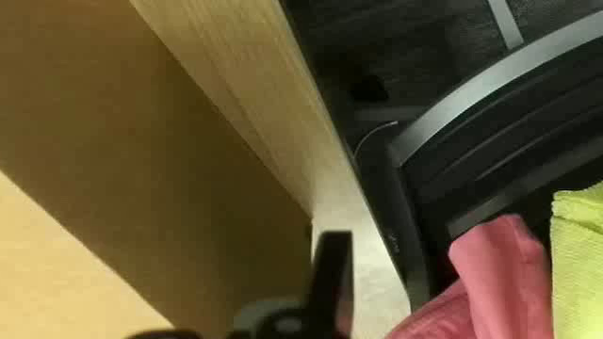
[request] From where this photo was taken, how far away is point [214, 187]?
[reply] 55.1 centimetres
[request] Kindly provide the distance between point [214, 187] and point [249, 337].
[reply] 43.3 centimetres
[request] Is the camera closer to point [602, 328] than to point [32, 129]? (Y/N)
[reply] Y
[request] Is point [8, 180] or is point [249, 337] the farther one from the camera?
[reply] point [8, 180]
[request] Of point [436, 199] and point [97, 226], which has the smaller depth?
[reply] point [97, 226]
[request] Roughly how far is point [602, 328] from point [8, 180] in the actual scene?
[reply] 29.7 centimetres
